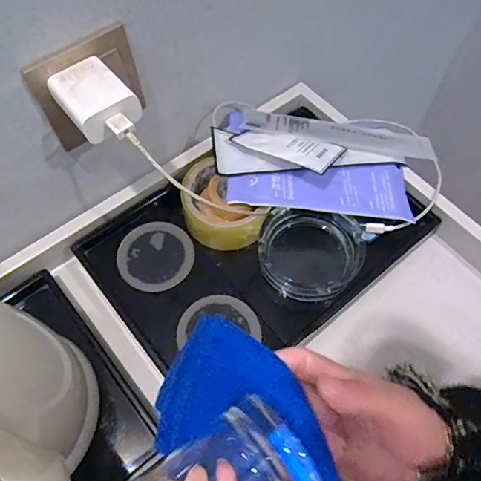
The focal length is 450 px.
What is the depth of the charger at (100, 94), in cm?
33.0
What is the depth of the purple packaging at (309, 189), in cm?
46.2
